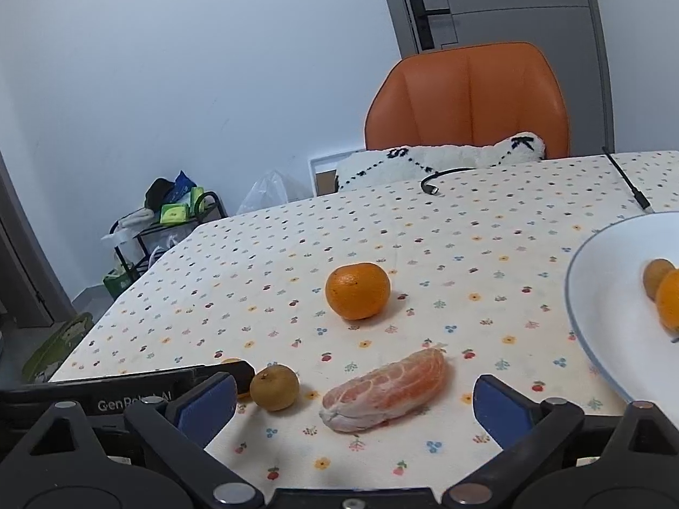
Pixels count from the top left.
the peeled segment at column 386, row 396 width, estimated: 0.028 meters
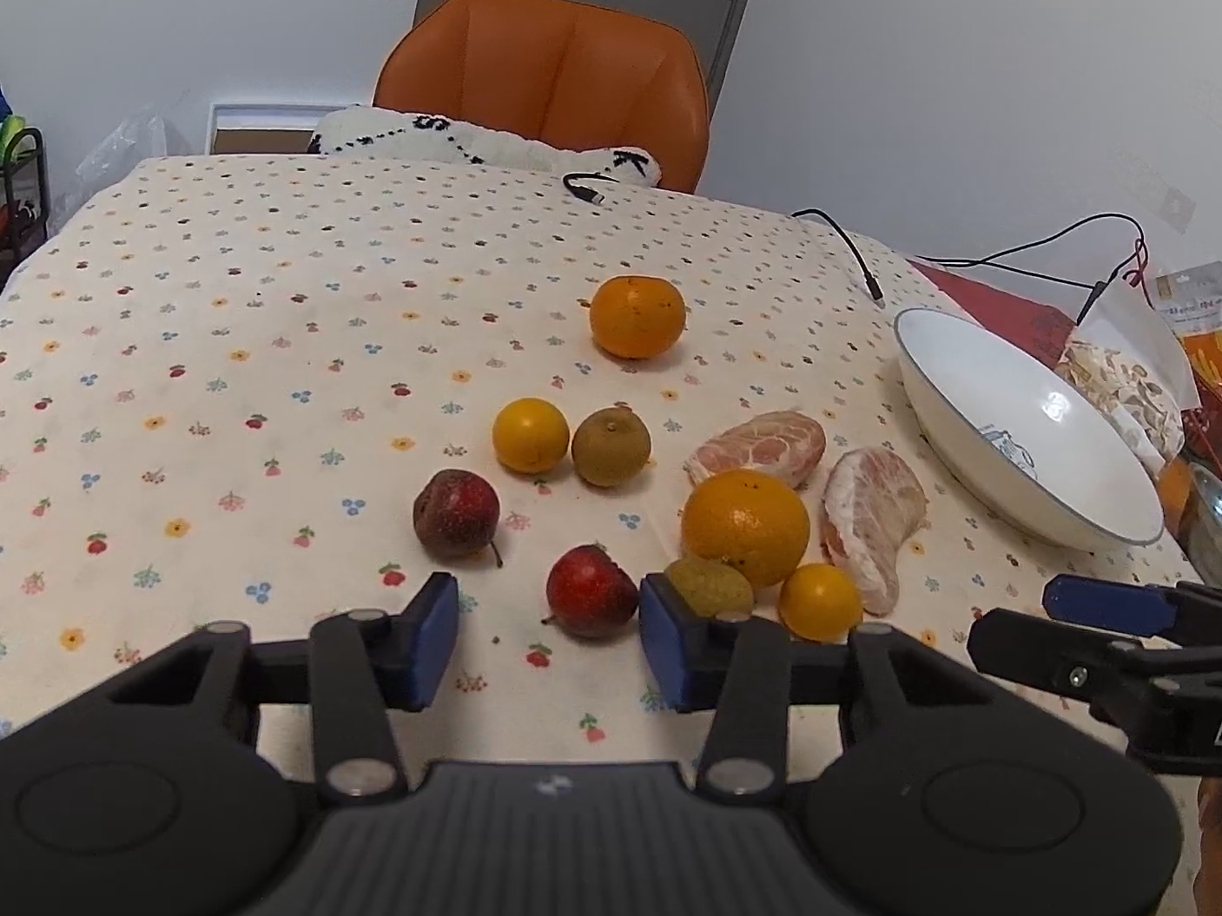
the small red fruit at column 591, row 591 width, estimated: 0.026 meters
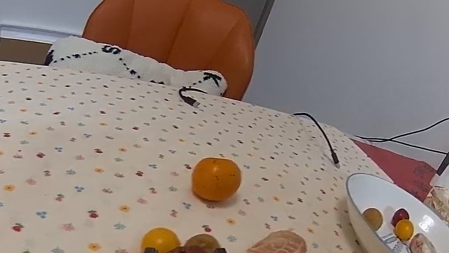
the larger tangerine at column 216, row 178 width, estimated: 0.044 meters
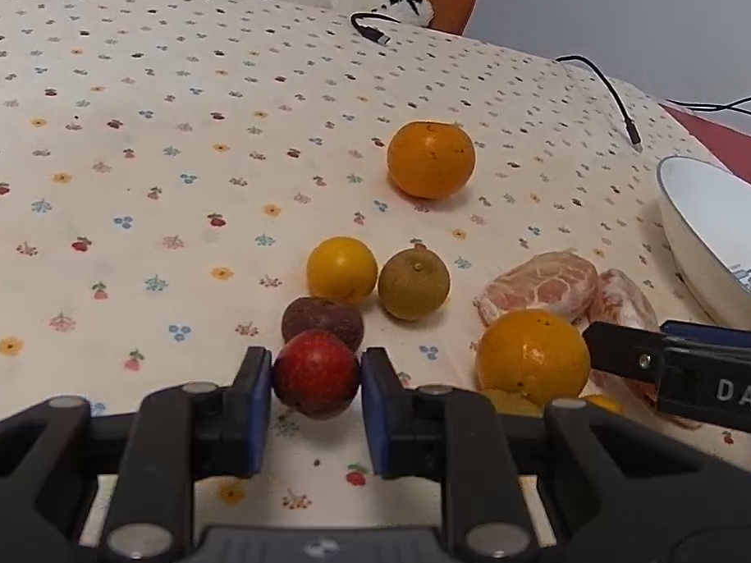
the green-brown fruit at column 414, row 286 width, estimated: 0.028 meters
